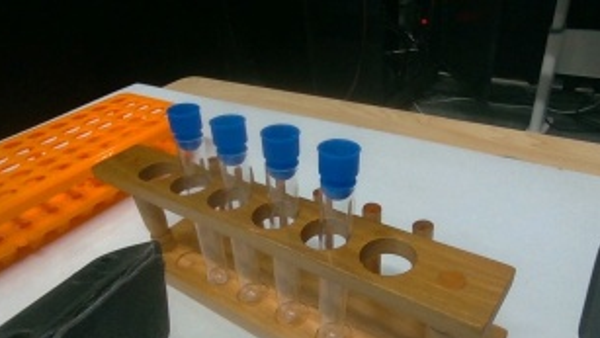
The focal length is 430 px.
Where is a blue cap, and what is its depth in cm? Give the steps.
Position in the image: (341, 151)
Opposite edges: (340, 139), (340, 198)
Size in pixels = 198 − 139 = 59 px
Real size ≈ 2.2 cm
Depth = focal length × real size ÷ size in pixels = 430 × 2.2 ÷ 59 = 16.0 cm
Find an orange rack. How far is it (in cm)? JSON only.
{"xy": [18, 190], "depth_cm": 32.2}
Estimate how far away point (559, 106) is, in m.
1.830
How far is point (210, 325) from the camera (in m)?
0.262
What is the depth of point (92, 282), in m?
0.069
